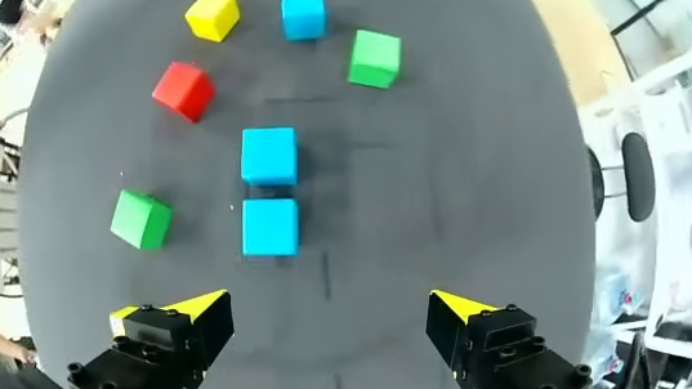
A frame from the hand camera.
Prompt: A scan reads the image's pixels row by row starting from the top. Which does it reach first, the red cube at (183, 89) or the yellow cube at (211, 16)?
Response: the yellow cube

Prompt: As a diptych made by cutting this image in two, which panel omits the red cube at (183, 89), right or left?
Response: right

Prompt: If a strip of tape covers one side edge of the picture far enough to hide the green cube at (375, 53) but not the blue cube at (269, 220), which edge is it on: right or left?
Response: right

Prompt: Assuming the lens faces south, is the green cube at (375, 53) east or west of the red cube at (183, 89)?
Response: west

